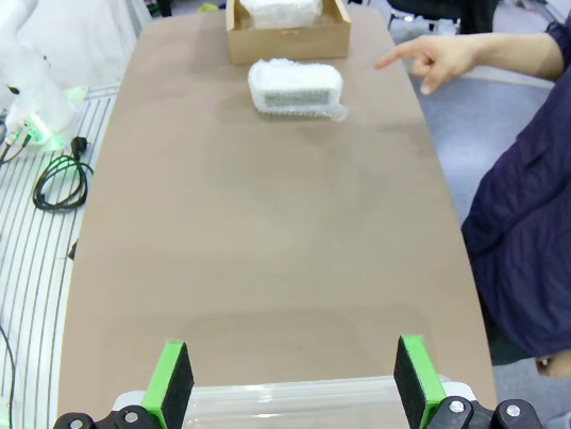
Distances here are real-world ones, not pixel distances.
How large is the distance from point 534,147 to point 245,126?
482mm

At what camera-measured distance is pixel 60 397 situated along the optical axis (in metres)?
0.431

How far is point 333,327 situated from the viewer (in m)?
0.483

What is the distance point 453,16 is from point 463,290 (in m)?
1.950

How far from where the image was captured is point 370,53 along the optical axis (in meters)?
0.778

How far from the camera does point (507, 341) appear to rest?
65.2cm

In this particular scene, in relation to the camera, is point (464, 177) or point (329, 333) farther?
point (464, 177)

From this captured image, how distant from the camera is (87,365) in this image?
457mm

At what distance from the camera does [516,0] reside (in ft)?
9.410

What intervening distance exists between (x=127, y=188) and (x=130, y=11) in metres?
1.723

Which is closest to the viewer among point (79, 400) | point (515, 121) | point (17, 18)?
point (79, 400)

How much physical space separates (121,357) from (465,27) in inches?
101.36

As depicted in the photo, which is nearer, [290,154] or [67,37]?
[290,154]

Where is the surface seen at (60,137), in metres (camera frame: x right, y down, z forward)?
(-0.565, -0.200, 0.851)

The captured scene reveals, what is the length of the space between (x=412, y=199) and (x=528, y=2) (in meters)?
3.790

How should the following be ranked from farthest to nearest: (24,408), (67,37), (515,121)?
1. (515,121)
2. (67,37)
3. (24,408)

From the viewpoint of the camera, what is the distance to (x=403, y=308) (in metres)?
0.493

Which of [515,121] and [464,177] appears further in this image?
[515,121]

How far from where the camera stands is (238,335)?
18.90 inches

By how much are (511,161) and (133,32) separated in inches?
79.52

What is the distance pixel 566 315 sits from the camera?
1.548ft

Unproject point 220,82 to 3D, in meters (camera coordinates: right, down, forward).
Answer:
(-0.128, -0.263, 0.735)

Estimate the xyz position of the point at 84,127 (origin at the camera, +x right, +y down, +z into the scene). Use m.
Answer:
(-0.510, -0.228, 0.882)
